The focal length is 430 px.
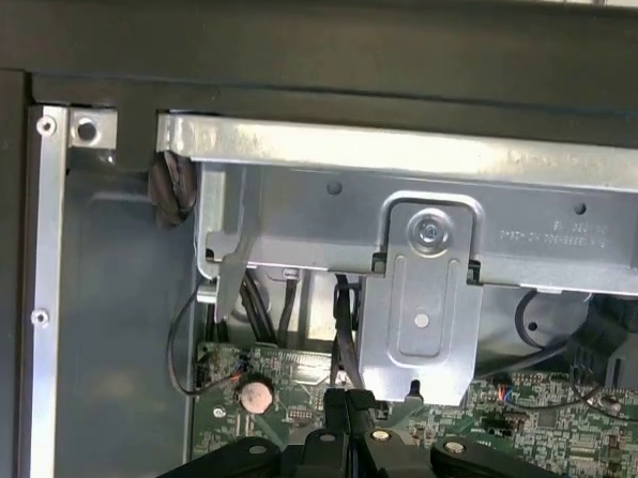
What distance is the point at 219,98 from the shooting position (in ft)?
0.352

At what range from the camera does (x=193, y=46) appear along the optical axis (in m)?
0.106

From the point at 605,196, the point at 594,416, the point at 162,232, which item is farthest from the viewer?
the point at 594,416

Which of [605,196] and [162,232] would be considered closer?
[605,196]

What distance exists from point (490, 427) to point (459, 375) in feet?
0.376

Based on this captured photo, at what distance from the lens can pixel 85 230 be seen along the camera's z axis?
141 millimetres

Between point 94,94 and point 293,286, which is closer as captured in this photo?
point 94,94

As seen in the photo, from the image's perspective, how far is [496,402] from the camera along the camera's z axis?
0.262m

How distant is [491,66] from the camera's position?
4.07 inches

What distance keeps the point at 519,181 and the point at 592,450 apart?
24.8 cm

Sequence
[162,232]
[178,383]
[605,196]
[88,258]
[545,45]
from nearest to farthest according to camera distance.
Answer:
[545,45]
[88,258]
[605,196]
[162,232]
[178,383]

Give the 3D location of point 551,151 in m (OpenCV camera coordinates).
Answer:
(0.058, -0.022, 0.105)

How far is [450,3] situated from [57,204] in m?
0.114

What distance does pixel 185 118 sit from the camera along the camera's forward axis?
0.108 m

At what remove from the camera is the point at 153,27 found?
0.106 m

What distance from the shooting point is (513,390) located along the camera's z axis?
26.1 centimetres

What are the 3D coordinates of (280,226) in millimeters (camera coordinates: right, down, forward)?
(-16, -5, 177)

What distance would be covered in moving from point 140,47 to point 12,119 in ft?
0.125

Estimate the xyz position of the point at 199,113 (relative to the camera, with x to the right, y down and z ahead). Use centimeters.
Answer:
(-3.1, -3.2, 11.0)

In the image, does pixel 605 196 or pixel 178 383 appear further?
pixel 178 383

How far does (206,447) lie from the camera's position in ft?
0.891

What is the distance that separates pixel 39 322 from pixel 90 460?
7.5 cm

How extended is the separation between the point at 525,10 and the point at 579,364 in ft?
0.570
